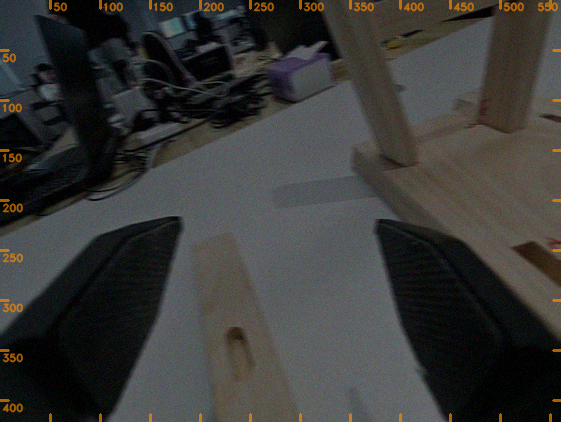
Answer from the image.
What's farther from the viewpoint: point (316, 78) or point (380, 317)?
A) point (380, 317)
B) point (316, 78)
B)
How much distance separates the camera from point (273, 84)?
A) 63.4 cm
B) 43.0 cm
A)
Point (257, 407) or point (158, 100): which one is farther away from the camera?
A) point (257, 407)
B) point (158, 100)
B)
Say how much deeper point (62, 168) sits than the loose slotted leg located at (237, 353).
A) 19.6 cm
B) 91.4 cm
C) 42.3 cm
C)
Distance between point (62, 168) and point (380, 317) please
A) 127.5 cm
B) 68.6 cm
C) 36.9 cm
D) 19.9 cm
B)
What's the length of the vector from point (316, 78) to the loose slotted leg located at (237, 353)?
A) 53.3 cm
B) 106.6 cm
A)
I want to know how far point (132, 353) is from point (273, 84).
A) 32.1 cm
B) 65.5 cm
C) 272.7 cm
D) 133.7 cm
B)
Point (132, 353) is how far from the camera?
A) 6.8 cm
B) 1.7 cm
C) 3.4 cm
A)
